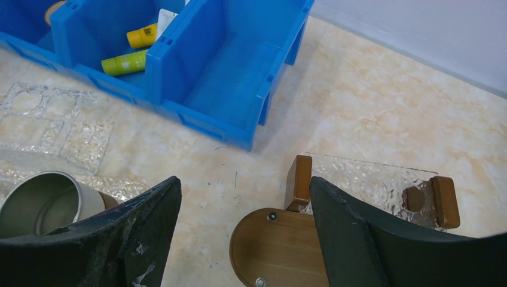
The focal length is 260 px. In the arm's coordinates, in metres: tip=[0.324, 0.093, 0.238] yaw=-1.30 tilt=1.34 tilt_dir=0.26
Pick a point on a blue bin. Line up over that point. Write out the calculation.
Blue bin: pixel (220, 55)
Spot straight below the gripper: (242, 231)
Error right in the picture: about -0.044 m
Error up in the picture: about 0.307 m
Picture right, in the arm's axes = (cos(yaw), sin(yaw)) = (cos(-1.30), sin(-1.30)) = (0.267, -0.964)
Picture up, in the arm's axes = (-sin(yaw), cos(yaw)) = (0.964, 0.267)
Move = error right * picture right + error up * picture up = -0.044 * (0.267, -0.964) + 0.307 * (0.964, 0.267) = (0.284, 0.124) m
Goal = tip + move = (0.324, 0.093) + (0.284, 0.124) = (0.608, 0.217) m
Distance to move = sqrt(0.284^2 + 0.124^2) = 0.310 m
Lined up already (within 0.02 m)? 0.310 >= 0.02, so no
